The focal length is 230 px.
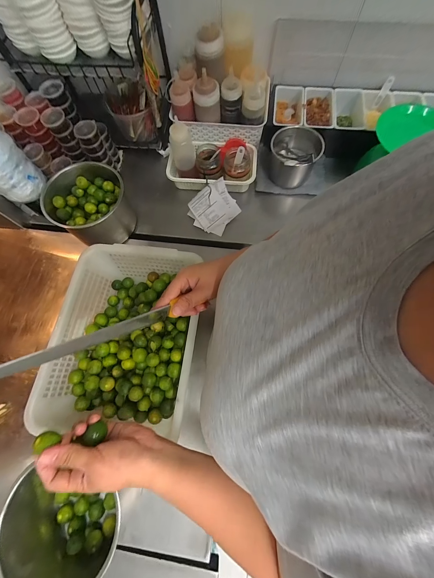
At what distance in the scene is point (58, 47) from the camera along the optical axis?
48.4cm

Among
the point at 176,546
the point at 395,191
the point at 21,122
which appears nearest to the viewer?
the point at 395,191

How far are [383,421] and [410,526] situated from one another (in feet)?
0.150

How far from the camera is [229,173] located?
57.0 cm

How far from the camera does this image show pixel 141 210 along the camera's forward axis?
78.9 cm

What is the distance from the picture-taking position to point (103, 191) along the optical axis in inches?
21.07

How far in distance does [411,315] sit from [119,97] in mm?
809

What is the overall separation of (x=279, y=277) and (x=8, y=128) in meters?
0.719

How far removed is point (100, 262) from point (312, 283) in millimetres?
445

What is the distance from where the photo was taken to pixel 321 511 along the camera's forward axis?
14.4cm

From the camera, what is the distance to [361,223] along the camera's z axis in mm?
199

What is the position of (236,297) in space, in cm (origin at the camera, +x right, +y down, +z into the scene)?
(2.2, 1.0, 25.6)

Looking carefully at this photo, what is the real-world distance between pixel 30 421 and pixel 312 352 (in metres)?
0.460

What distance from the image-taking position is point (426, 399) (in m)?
0.125

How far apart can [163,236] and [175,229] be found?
0.037 m

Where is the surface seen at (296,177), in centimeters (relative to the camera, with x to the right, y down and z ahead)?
(20.7, -29.1, 59.3)

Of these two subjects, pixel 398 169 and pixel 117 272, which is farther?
pixel 117 272

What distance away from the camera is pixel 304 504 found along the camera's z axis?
0.501 ft

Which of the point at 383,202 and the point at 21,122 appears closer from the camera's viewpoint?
the point at 383,202

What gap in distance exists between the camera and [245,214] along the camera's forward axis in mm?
668

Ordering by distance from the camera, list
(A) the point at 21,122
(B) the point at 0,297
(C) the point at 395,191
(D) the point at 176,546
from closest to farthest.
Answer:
(C) the point at 395,191 < (D) the point at 176,546 < (A) the point at 21,122 < (B) the point at 0,297

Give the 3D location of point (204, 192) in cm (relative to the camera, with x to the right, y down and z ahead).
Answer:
(-3.1, -23.9, 56.7)
